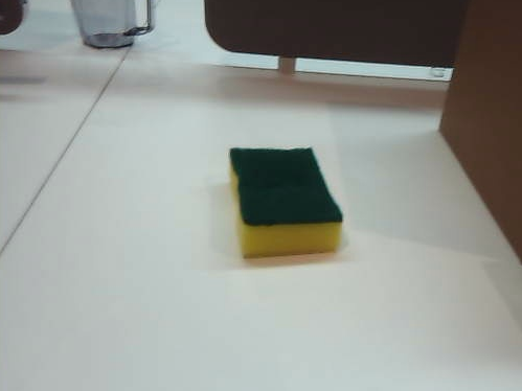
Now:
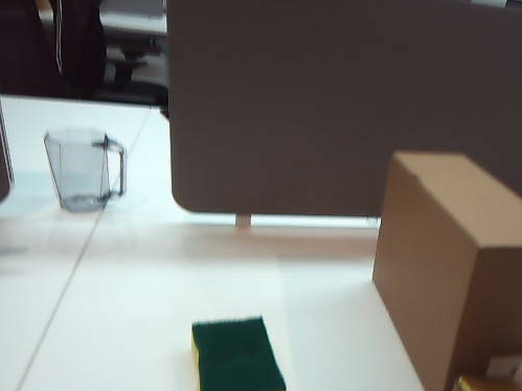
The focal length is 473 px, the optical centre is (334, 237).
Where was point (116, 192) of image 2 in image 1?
[143, 28]
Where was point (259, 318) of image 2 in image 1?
[309, 150]
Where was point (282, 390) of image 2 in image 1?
[338, 221]
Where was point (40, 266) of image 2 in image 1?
[59, 94]
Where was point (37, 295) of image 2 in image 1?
[54, 120]
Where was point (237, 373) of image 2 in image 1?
[284, 199]
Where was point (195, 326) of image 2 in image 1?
[233, 151]
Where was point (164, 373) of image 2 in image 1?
[198, 202]
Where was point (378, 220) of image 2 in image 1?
[443, 72]
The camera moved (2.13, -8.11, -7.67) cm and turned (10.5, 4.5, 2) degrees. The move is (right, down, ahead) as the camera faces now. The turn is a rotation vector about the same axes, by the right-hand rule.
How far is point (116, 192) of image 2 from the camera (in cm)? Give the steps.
In image 1: (143, 28)
Lens distortion: small
With the camera's turn undone = (143, 28) rotated by (-10.5, -4.5, -2) degrees = (106, 127)
Parallax in y = 127 - 192 = -65 px
Pixels from centre = 127 - 237 = -110 px
Depth = (focal length × move down - pixels from centre × move ahead) / parallax = (473 × (-8.11) - (-110) × (-7.67)) / (-65) = (-3836.03 - 843.7) / (-65) = -4679.73 / (-65) = 72.0 cm
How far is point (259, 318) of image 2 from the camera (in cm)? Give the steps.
In image 1: (309, 150)
Lens distortion: small
With the camera's turn undone = (309, 150) rotated by (-10.5, -4.5, -2) degrees = (271, 239)
Parallax in y = 239 - 318 = -79 px
Pixels from centre = 239 - 237 = 2 px
Depth = (focal length × move down - pixels from centre × move ahead) / parallax = (473 × (-8.11) - 2 × (-7.67)) / (-79) = (-3836.03 - (-15.34)) / (-79) = -3820.69 / (-79) = 48.4 cm
